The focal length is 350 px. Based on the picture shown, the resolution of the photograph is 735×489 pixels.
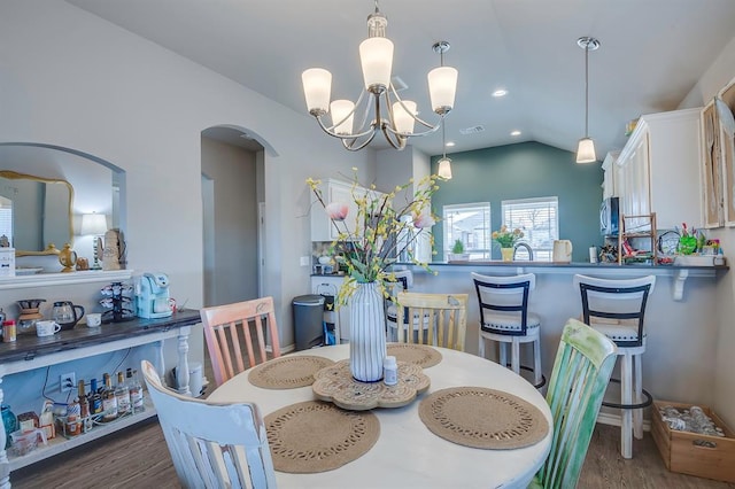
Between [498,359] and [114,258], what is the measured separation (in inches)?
128

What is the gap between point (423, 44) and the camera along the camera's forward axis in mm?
3146

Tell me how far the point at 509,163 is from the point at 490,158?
1.18 ft

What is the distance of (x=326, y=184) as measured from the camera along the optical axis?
4688 millimetres

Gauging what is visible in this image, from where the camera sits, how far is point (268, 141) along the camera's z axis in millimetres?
4230

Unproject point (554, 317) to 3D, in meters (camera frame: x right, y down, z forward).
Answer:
(1.53, 0.60, 2.88)

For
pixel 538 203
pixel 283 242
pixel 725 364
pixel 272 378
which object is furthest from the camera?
pixel 538 203

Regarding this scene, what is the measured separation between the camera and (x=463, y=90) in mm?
4137

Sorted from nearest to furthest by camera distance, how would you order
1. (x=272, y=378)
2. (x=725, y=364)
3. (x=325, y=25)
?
(x=272, y=378) → (x=725, y=364) → (x=325, y=25)

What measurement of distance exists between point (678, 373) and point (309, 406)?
2743 millimetres

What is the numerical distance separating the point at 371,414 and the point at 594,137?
17.7 ft

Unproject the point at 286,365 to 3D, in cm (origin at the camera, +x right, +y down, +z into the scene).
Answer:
(-39, 58, 169)

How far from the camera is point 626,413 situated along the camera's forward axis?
2.23m

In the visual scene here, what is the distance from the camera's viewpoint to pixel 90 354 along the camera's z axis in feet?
7.41

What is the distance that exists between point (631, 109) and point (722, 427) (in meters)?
3.02

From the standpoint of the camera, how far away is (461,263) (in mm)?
3213

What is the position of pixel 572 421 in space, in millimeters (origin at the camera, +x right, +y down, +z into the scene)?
(681, 589, 1166)

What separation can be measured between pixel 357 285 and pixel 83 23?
3.01 meters

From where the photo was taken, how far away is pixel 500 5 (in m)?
2.63

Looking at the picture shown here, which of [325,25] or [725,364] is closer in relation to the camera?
[725,364]

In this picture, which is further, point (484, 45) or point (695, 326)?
point (484, 45)

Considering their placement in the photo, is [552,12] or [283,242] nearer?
[552,12]

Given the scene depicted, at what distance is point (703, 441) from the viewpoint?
205cm
